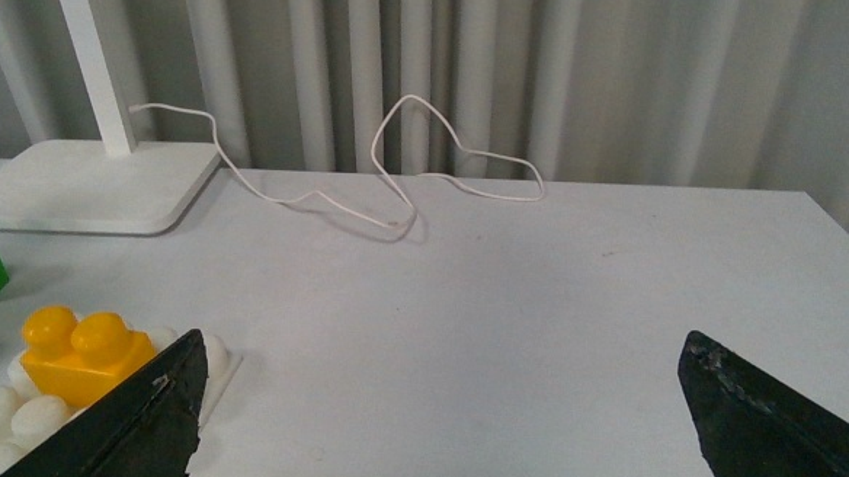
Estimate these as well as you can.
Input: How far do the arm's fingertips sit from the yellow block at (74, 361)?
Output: ~26.5 centimeters
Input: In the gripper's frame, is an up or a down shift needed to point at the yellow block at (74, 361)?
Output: down
